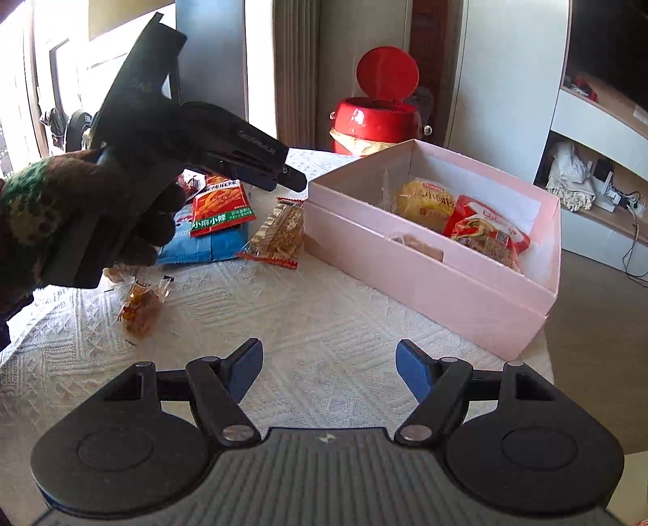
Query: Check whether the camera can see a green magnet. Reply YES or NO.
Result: NO
Query: Find the pink box and give the pixel.
Result: (425,267)
Query: How much further away from here is the cracker pack located at (282,231) than point (348,202) (centimeters)? Round it. Just the number.
Result: 5
